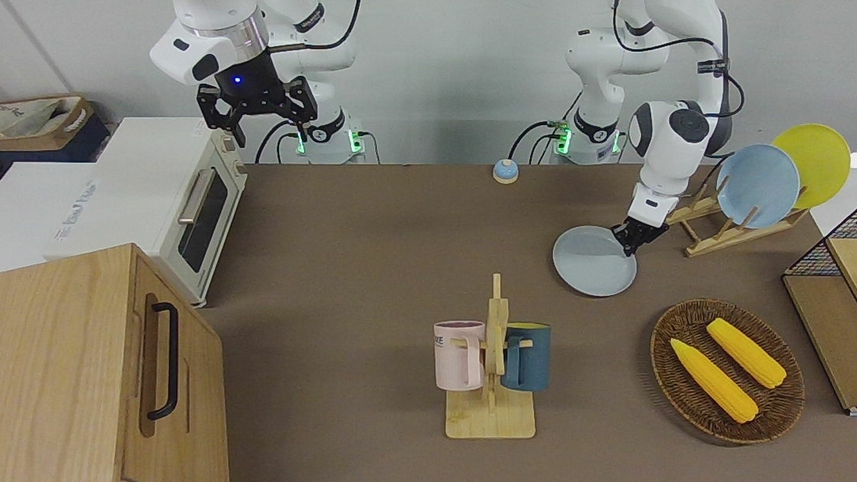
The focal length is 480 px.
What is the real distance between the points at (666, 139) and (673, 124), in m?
0.026
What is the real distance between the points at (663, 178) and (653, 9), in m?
0.299
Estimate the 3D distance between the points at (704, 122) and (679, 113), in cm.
4.2
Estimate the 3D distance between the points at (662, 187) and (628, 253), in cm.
23.3
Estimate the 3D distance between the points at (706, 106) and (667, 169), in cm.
16.1
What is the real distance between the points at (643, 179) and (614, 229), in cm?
14.4
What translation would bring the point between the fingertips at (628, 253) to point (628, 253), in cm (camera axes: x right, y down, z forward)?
-0.5, 0.0, -1.5
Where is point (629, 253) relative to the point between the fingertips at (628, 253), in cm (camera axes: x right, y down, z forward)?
-0.3, -0.2, -2.0
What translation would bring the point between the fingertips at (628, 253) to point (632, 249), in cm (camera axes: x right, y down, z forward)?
-0.3, -1.0, -3.3
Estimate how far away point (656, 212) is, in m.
0.881
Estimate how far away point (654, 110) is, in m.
0.878
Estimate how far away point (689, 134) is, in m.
0.795
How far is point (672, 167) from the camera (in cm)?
83.5
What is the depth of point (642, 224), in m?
0.963
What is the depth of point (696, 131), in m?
0.796
